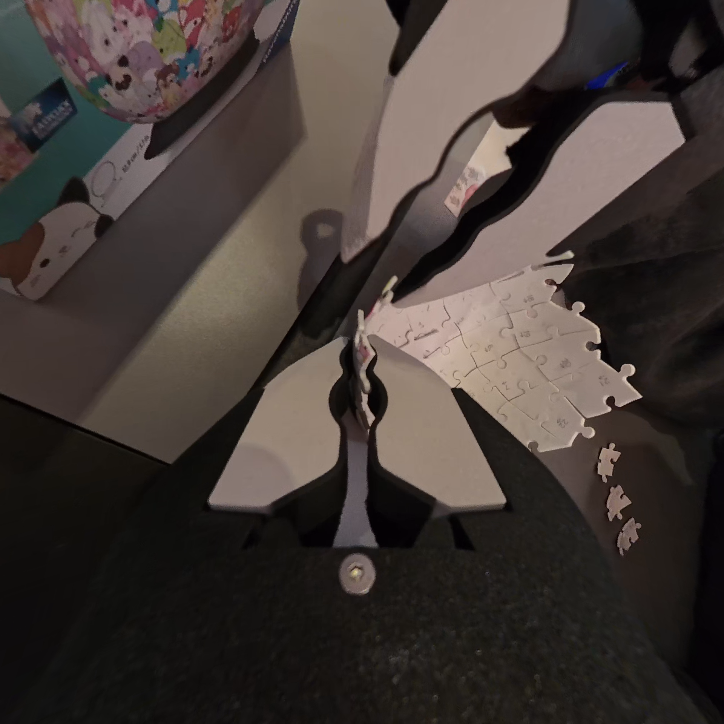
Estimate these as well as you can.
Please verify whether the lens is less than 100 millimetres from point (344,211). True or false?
false
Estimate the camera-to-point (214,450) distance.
~75 millimetres
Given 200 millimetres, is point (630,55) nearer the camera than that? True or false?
true
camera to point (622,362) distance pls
~273 millimetres
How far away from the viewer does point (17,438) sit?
~116 millimetres
